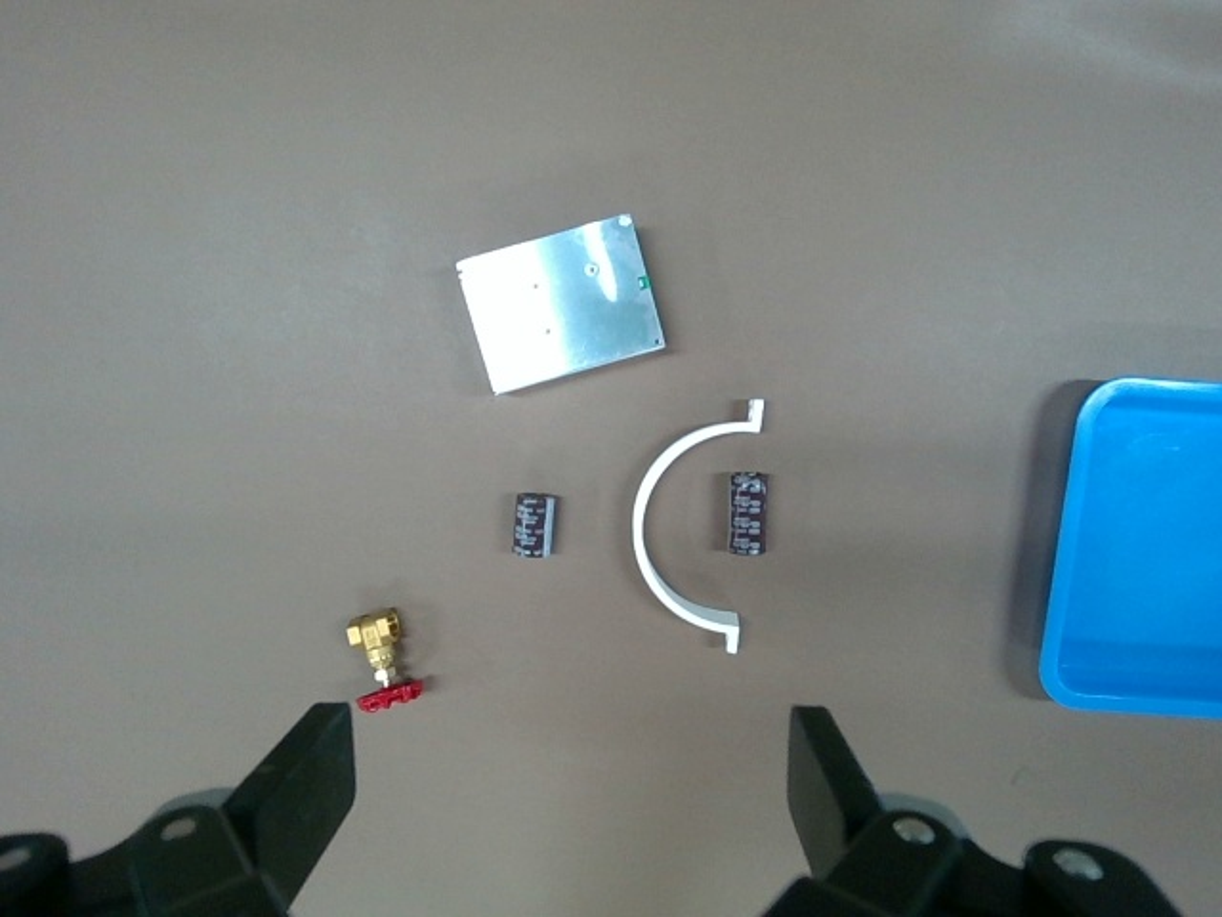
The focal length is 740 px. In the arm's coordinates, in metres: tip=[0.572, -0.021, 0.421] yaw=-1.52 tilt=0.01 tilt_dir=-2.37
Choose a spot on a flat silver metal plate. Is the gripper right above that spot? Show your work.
Flat silver metal plate: pixel (564, 304)
Spot straight below the gripper: (601, 493)
Offset right in the picture ~ -0.023 m
Offset up in the picture ~ 0.143 m
Picture right, in the arm's axes = (cos(yaw), sin(yaw)) = (cos(-1.52), sin(-1.52)) = (0.051, -0.999)
Picture up, in the arm's axes = (-sin(yaw), cos(yaw)) = (0.999, 0.051)
Move = offset right * picture right + offset up * picture up = -0.023 * (0.051, -0.999) + 0.143 * (0.999, 0.051) = (0.142, 0.030) m
Target = tip + move = (0.572, -0.021) + (0.142, 0.030) = (0.714, 0.009) m
Distance to move = sqrt(0.142**2 + 0.030**2) = 0.145 m
Lined up (within 0.02 m)? 0.145 >= 0.02, so no
